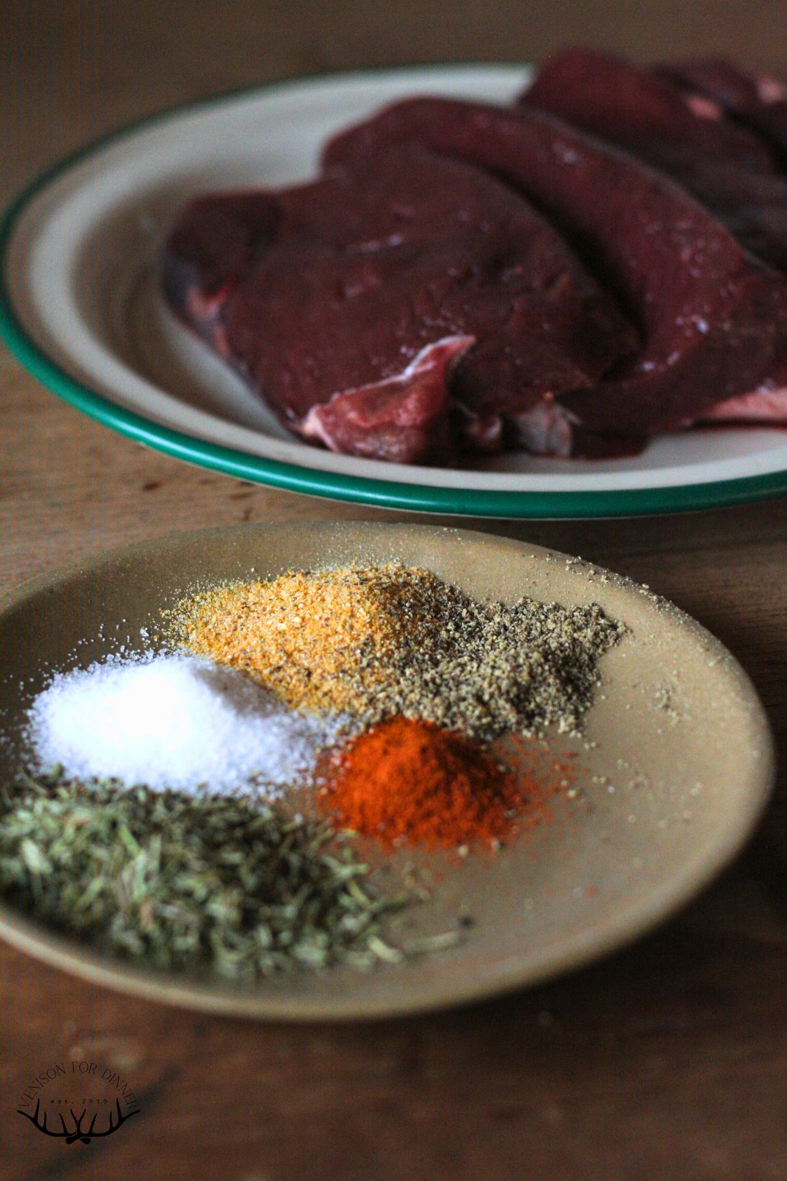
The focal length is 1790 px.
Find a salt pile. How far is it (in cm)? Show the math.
Position in the image: (174, 726)
Endpoints: (29, 712), (334, 741)
Span in the image = √((334 − 29)² + (741 − 712)²) = 306 px
Real span ≈ 5.7 cm
Distance from the camera = focal length × real span / span in the image = 1790 × 5.7 / 306 = 33.3 cm
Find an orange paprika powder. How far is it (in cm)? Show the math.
Position in the image: (422, 788)
Endpoints: (327, 773), (525, 802)
Span in the image = √((525 − 327)² + (802 − 773)²) = 200 px
Real span ≈ 3.6 cm
Distance from the camera = focal length × real span / span in the image = 1790 × 3.6 / 200 = 32.2 cm
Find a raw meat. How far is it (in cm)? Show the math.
Position in the image: (398, 308)
Endpoints: (164, 259), (628, 354)
Span in the image = √((628 − 164)² + (354 − 259)²) = 474 px
Real span ≈ 12.2 cm
Distance from the camera = focal length × real span / span in the image = 1790 × 12.2 / 474 = 46.1 cm
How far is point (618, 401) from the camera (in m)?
0.449
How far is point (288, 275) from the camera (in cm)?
49.0
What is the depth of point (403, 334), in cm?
44.8
